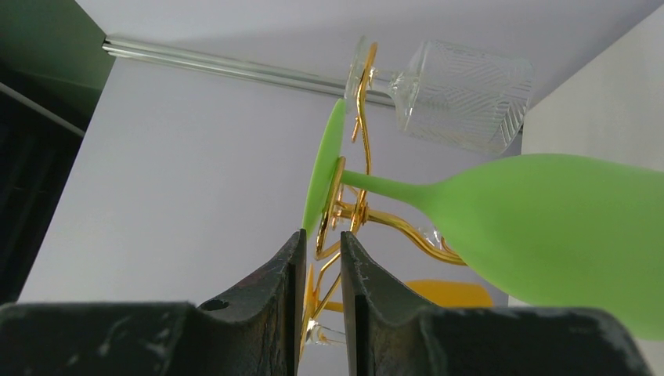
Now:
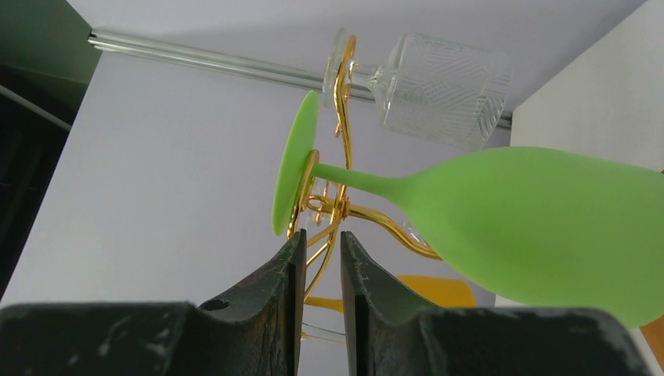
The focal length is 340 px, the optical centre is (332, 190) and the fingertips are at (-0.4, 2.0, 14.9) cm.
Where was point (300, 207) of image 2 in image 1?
[329, 214]
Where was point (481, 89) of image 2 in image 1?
[503, 95]
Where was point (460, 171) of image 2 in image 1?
[489, 177]
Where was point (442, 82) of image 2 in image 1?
[465, 88]
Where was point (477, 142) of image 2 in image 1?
[498, 147]
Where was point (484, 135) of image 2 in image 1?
[506, 141]
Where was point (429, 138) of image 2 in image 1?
[450, 143]
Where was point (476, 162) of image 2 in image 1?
[504, 169]
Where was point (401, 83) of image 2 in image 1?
[423, 90]
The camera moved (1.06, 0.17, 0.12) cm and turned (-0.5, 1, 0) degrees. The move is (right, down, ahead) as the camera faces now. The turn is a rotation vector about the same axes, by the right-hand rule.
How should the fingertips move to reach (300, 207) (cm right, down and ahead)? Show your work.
In image 1: (329, 214)
Lens distortion: small
Without the rotation = (329, 214) rotated by (0.5, -1, 0) degrees = (323, 211)
Parallax in x = 323 - 300 = 23 px
Pixels from centre = 323 - 332 = -9 px
Depth = (focal length * move right - pixels from centre * move ahead) / parallax = (340 * 1.06 - (-9) * 0.12) / 23 = (360.4 - (-1.08)) / 23 = 361.48 / 23 = 15.7 cm
Right of the camera = (x - centre x) * depth / focal length = (300 - 332) * 15.7 / 340 = -1.5 cm
Down from the camera = (y - centre y) * depth / focal length = (207 - 190) * 15.7 / 340 = 0.8 cm
From the fingertips = (right, down, depth) - fingertips = (-1.5, 0.8, 15.7) - (-0.4, 2.0, 14.9) = (-1.1, -1.2, 0.8) cm
Between the fingers? maybe
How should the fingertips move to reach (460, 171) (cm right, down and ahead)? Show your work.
In image 1: (489, 177)
Lens distortion: small
Without the rotation = (489, 177) rotated by (0.5, -1, 0) degrees = (482, 174)
Parallax in x = 482 - 460 = 22 px
Pixels from centre = 482 - 332 = 150 px
Depth = (focal length * move right - pixels from centre * move ahead) / parallax = (340 * 1.06 - 150 * 0.12) / 22 = (360.4 - 18) / 22 = 342.4 / 22 = 15.6 cm
Right of the camera = (x - centre x) * depth / focal length = (460 - 332) * 15.6 / 340 = 5.9 cm
Down from the camera = (y - centre y) * depth / focal length = (171 - 190) * 15.6 / 340 = -0.9 cm
From the fingertips = (right, down, depth) - fingertips = (5.9, -0.9, 15.6) - (-0.4, 2.0, 14.9) = (6.3, -2.9, 0.7) cm
Between the fingers? no
